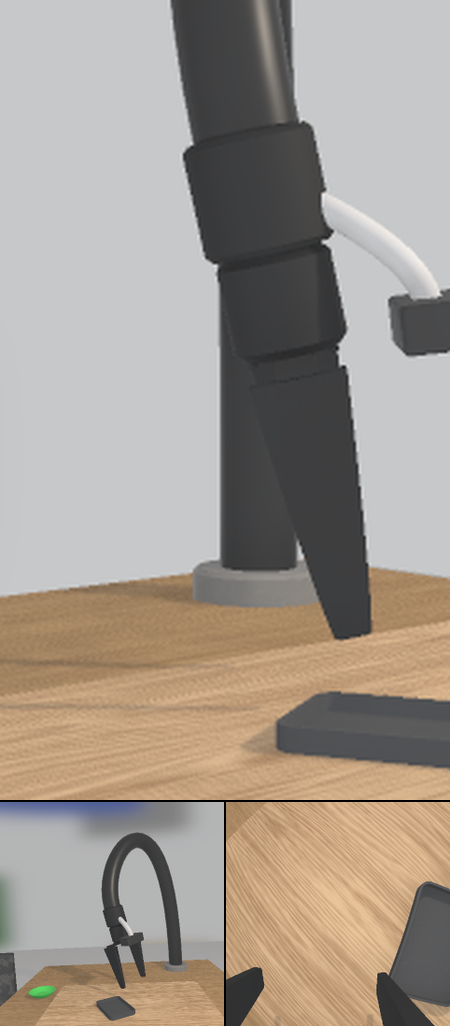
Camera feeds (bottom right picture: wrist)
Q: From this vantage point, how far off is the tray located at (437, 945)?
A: 0.150 m from the camera.
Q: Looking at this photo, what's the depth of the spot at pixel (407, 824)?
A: Close to 0.169 m.
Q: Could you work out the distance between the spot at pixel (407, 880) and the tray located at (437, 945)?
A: Estimated: 0.068 m.
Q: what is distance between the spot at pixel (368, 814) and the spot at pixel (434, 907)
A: 0.120 m or so.
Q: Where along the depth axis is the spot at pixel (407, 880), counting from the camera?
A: Somewhere near 0.163 m.
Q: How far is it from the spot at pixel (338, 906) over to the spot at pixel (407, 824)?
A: Approximately 0.115 m.
